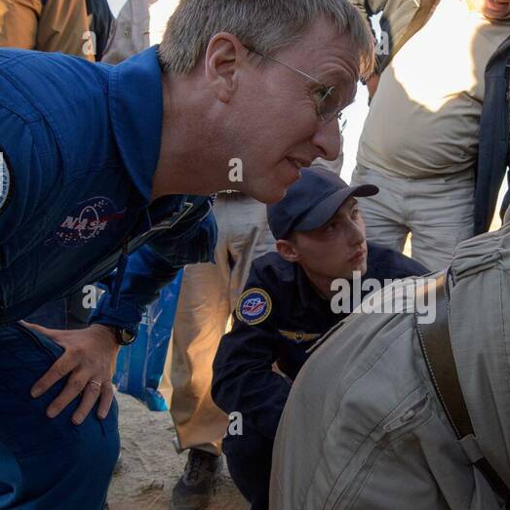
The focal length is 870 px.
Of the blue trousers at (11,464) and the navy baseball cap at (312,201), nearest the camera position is the blue trousers.
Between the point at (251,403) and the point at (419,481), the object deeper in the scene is the point at (251,403).
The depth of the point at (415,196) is 2.07 meters.
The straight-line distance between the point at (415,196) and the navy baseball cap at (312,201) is 0.55 meters.
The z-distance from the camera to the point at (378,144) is 2.08 meters.
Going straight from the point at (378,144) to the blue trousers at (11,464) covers 1.18 meters.
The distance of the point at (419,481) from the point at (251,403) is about 0.72 meters.
